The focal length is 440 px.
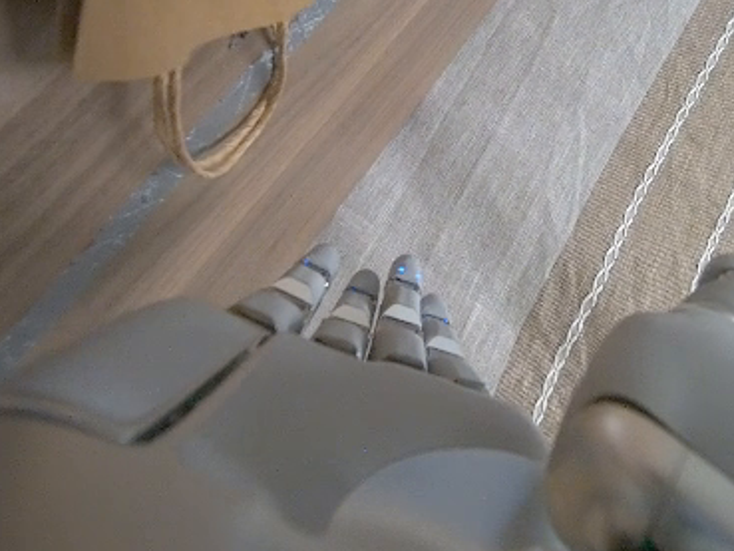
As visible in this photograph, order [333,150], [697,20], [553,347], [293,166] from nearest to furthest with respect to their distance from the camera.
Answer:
[293,166], [333,150], [553,347], [697,20]

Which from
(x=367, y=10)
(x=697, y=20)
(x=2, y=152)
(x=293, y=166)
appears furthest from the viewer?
(x=697, y=20)

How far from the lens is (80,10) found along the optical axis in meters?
0.114

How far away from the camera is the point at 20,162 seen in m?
0.164

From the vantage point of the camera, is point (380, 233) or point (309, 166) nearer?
point (309, 166)

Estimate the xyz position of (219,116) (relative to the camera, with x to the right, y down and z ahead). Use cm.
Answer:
(-6.6, -7.0, 22.7)

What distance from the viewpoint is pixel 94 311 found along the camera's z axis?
0.252 metres

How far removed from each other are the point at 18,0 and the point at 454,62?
462mm

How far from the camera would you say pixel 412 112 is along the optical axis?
1.652 ft

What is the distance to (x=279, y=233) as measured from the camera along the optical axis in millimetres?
393

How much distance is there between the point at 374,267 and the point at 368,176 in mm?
96

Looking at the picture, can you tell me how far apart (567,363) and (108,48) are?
43.8 cm

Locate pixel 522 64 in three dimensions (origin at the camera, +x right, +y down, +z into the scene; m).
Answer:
(0.191, -0.241, 0.508)

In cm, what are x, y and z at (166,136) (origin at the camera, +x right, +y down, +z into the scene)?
(-6.8, -4.6, 17.5)

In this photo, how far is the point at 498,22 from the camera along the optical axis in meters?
0.516

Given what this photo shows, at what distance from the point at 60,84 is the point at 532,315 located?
1.336 ft

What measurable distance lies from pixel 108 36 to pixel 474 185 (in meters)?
0.411

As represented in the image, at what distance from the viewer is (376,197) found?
496 mm

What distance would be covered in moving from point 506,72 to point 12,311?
48.9 centimetres

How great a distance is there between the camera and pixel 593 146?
47.2 centimetres

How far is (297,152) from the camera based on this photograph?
32.5 cm

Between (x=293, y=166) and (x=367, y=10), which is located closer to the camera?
(x=367, y=10)

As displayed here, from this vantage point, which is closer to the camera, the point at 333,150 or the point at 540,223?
the point at 333,150
